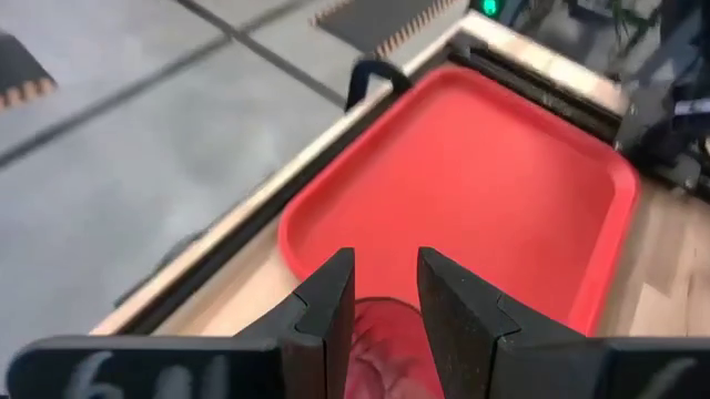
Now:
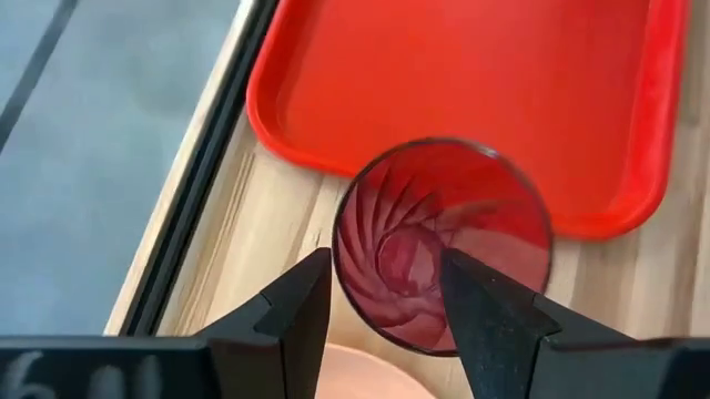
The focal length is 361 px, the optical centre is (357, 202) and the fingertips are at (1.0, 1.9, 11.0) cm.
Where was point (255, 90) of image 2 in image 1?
[292, 211]
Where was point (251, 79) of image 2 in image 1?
[291, 203]
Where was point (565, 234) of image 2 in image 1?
out of view
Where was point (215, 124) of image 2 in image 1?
[250, 223]
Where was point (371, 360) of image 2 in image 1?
out of view
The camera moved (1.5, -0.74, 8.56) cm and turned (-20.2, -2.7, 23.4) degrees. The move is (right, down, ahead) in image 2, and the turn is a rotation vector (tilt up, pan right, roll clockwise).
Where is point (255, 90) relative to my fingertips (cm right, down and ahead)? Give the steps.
Match in image 1: (292, 211)
Lens distortion: small
With the camera's turn undone = (292, 211) rotated by (20.2, 2.7, -23.4) degrees = (290, 107)
Parallax in x = 290 - 255 = 35 px
Pixels from centre = 290 - 357 = -67 px
Depth = (focal length · move right - pixels from centre · move ahead) / parallax = (361 · 1.5 - (-67) · 8.56) / 35 = (541.5 - (-573.52)) / 35 = 1115.02 / 35 = 31.9 cm
Right of the camera ≈ -9.1 cm
Down from the camera ≈ -10.1 cm
From the fingertips = (right, down, depth) - fingertips = (-9.1, -10.1, 31.9) - (1.0, 1.9, 11.0) = (-10.1, -12.0, 20.9) cm
Would the fingertips close on that exact spot? no
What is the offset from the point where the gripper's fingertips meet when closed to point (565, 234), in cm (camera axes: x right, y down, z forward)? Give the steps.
Match in image 1: out of view, so can't triangulate
Estimated depth ≈ 27.5 cm
Right of the camera ≈ 16.0 cm
Down from the camera ≈ 2.4 cm
From the fingertips = (right, down, depth) - fingertips = (16.0, 2.4, 27.5) - (1.0, 1.9, 11.0) = (15.0, 0.5, 16.5) cm
Would the fingertips close on that exact spot? no
